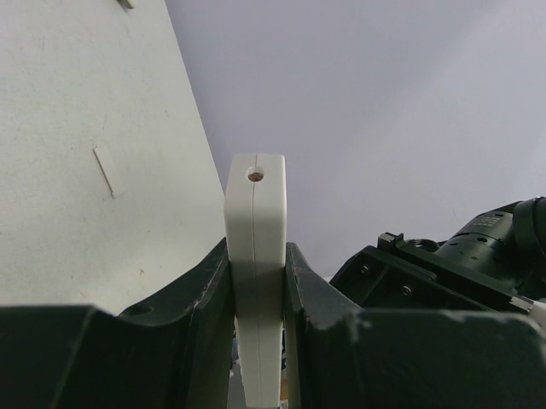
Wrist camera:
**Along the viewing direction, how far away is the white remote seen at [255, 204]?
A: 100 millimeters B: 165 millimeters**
A

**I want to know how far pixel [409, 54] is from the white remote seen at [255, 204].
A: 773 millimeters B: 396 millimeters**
A

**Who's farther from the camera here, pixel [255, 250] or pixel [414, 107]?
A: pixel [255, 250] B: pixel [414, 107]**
B

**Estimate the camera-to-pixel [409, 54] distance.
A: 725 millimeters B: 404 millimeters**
A

